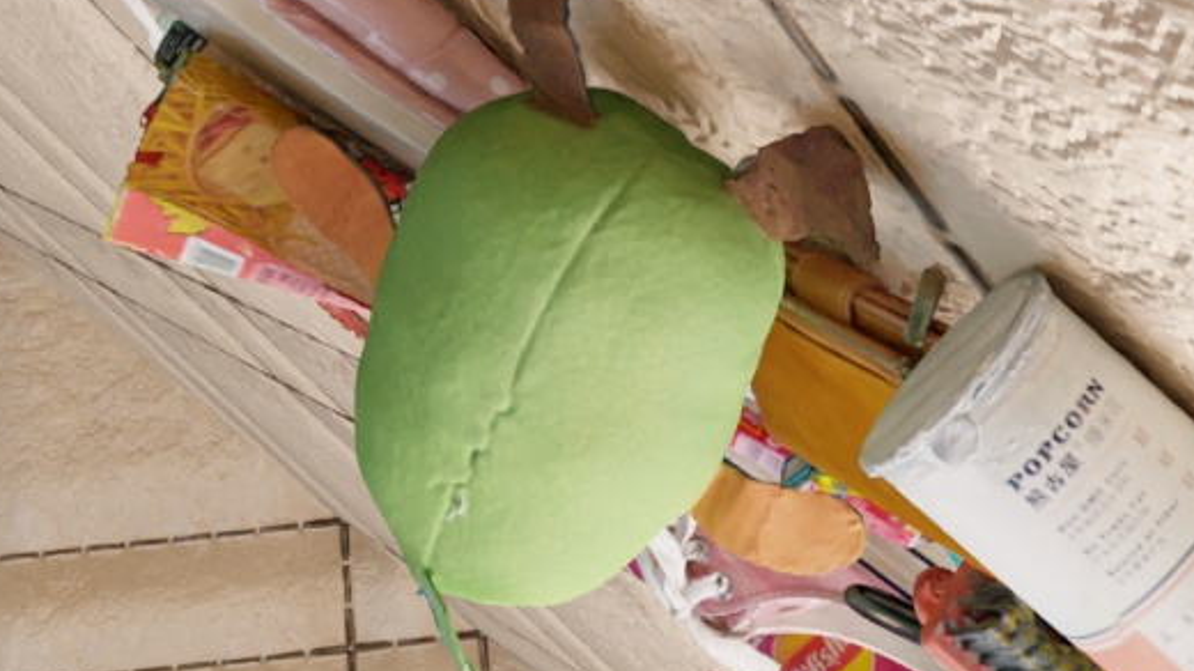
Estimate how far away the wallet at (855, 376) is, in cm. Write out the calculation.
Edges: (931, 268), (972, 568)
True size ≈ 9.7 cm
Size in the image = √((972 - 931)² + (568 - 268)²) = 303 px
Focal length ≈ 2110 px
Distance from the camera = focal length × true size / size in the image = 2110 × 9.7 / 303 = 67.5 cm
